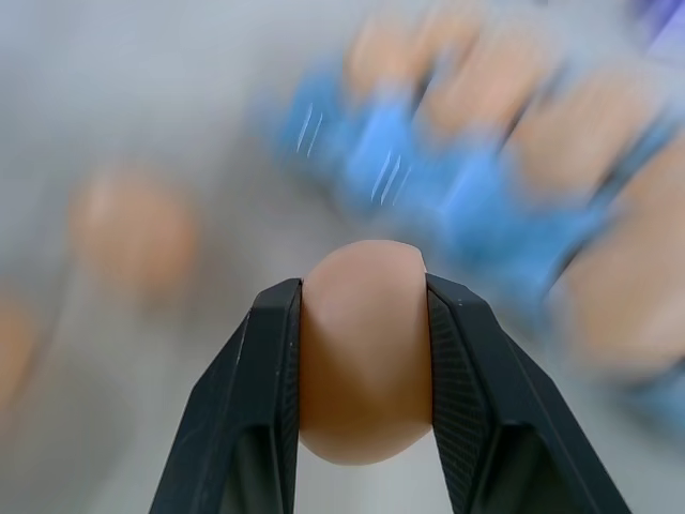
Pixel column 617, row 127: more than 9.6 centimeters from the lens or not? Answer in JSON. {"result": true}
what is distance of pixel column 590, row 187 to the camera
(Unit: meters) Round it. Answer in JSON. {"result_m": 0.17}
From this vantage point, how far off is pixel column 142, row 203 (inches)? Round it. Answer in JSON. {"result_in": 6}
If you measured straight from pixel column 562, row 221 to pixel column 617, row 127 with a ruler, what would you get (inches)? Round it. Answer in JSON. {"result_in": 2}
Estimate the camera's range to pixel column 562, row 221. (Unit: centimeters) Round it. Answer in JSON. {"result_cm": 16}
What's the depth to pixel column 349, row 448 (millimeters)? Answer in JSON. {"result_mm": 81}
